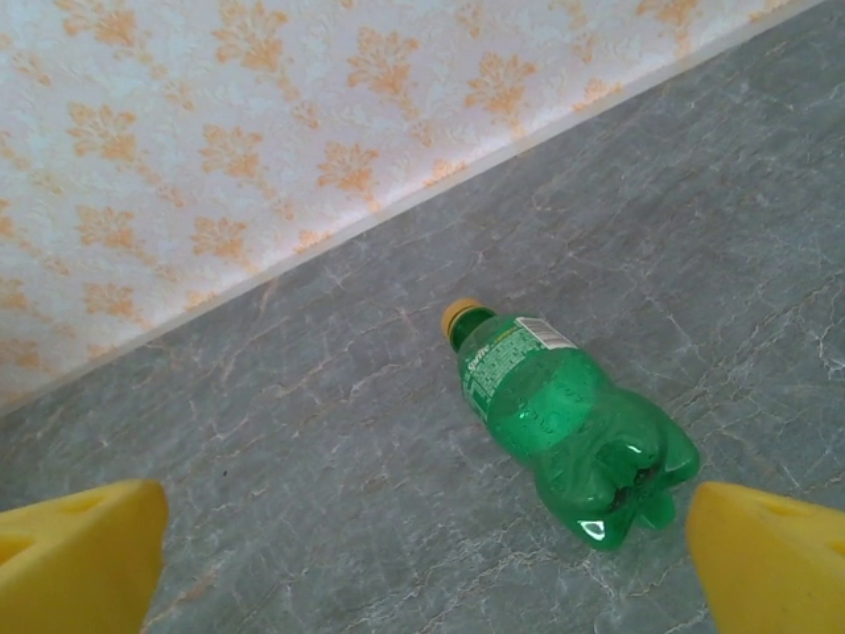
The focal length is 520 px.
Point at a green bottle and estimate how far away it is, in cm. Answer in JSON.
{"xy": [568, 423], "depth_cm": 20.6}
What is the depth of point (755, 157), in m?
0.309
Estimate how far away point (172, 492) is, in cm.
37.8
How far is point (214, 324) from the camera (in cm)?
47.3
